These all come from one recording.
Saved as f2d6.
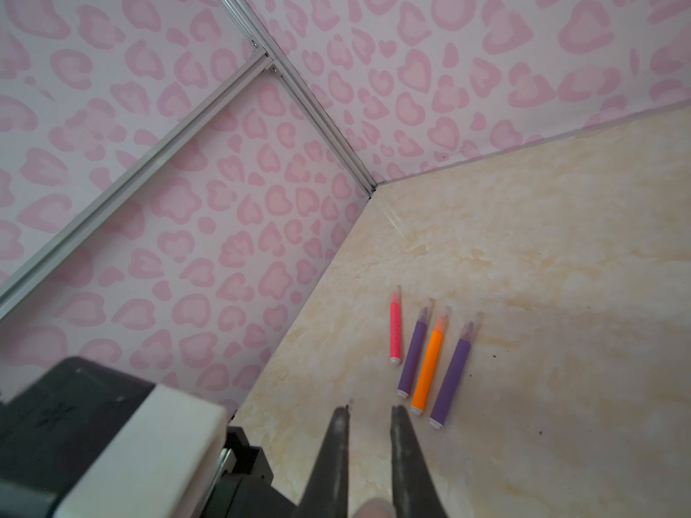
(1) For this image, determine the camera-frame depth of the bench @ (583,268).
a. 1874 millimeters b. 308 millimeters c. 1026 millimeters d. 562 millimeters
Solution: b. 308 millimeters
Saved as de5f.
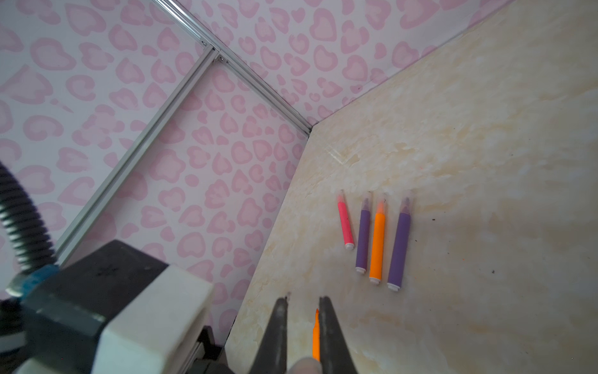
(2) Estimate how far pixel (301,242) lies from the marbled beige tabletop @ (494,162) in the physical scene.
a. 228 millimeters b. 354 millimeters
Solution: b. 354 millimeters
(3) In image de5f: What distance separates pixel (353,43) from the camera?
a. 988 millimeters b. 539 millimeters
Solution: b. 539 millimeters
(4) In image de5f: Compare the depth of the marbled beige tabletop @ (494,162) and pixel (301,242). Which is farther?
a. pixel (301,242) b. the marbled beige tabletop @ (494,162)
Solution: a. pixel (301,242)
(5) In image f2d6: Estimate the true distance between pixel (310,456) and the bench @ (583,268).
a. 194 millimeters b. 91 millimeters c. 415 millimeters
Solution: c. 415 millimeters
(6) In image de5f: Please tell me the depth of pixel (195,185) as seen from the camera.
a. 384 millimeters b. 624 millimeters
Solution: b. 624 millimeters
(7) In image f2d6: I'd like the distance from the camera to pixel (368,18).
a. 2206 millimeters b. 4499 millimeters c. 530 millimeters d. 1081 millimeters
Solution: c. 530 millimeters
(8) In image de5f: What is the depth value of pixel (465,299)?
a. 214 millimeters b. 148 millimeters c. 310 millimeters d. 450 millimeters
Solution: a. 214 millimeters
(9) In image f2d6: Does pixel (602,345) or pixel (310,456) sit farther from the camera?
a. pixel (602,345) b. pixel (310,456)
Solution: b. pixel (310,456)
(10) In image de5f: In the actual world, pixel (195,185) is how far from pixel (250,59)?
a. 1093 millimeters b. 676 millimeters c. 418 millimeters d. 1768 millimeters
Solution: c. 418 millimeters
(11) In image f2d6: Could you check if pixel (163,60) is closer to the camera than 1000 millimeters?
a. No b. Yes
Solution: b. Yes
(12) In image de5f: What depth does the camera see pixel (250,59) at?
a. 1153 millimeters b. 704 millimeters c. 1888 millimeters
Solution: b. 704 millimeters
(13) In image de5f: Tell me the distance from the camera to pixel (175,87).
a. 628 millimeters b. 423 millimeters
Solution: a. 628 millimeters
